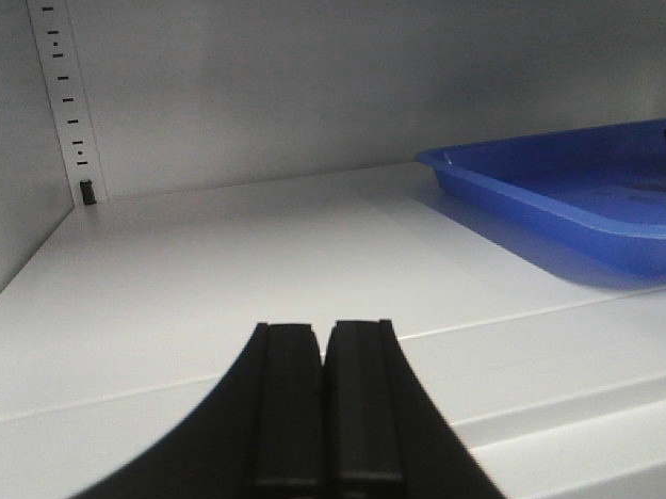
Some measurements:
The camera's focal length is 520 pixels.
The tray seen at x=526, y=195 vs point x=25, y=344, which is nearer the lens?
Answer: point x=25, y=344
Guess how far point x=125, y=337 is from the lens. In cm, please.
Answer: 25 cm
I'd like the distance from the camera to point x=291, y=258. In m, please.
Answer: 0.33 m
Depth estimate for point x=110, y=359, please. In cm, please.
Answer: 23 cm
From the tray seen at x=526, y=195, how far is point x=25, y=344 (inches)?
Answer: 11 in
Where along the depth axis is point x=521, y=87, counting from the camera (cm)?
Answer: 60 cm
